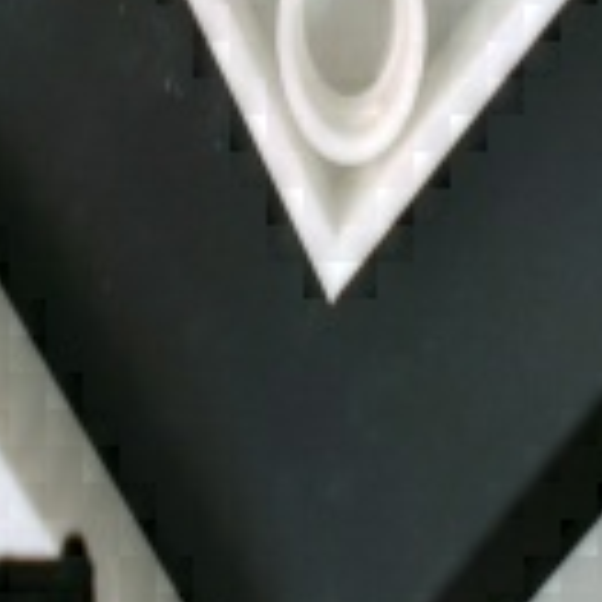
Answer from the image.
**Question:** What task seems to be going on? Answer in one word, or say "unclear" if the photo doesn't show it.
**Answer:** unclear

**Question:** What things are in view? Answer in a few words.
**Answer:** white pointed piece with a ring, dark surface, pale edges in the lower corners

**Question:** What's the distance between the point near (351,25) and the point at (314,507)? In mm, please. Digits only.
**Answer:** 79

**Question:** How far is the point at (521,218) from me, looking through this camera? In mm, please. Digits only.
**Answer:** 190

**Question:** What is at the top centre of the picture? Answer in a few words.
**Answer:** a white pointed piece with a rounded ring inside

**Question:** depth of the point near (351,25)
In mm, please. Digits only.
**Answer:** 178

